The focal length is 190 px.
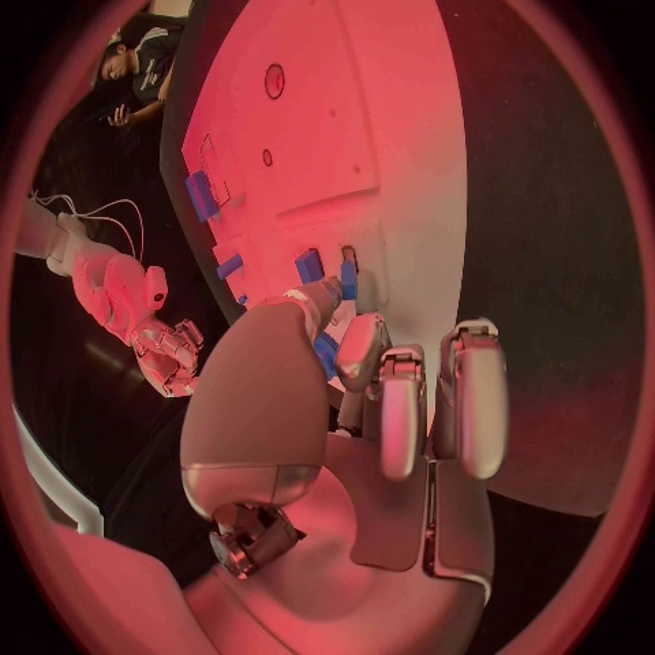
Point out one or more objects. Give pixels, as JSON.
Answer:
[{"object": "board", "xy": [396, 123]}]

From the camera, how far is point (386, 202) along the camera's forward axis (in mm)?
104

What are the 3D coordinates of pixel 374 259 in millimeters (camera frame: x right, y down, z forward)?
(31, -39, 129)

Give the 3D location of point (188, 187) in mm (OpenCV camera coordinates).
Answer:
(-202, -160, 190)

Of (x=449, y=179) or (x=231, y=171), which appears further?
(x=231, y=171)

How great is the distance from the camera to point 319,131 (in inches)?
3.67

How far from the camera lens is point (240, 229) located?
9.01 inches

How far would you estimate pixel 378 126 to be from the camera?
79 mm

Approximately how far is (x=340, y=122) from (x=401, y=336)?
13.9cm

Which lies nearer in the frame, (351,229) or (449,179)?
(449,179)

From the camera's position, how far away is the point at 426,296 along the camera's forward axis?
0.123 metres

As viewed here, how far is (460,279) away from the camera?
10.0cm

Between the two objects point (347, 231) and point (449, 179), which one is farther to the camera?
point (347, 231)

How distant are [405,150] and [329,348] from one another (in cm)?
18.0

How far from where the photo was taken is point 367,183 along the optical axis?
0.098 metres

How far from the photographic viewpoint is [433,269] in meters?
0.109

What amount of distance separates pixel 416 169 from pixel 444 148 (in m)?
0.019

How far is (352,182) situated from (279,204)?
7.8cm
